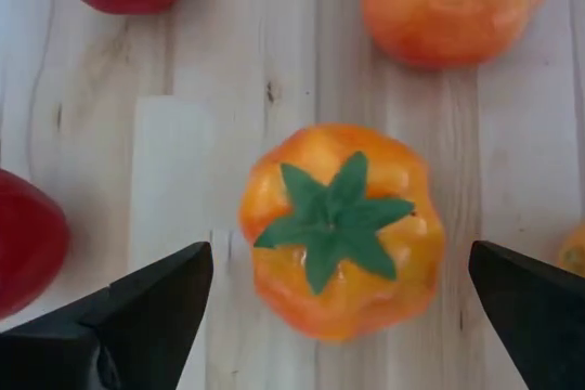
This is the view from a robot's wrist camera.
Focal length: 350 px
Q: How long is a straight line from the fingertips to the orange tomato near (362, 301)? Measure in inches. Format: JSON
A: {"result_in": 0.5}
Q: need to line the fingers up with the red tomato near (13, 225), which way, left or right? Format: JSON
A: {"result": "left"}
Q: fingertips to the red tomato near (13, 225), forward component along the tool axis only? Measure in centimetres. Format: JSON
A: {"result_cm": 3.1}
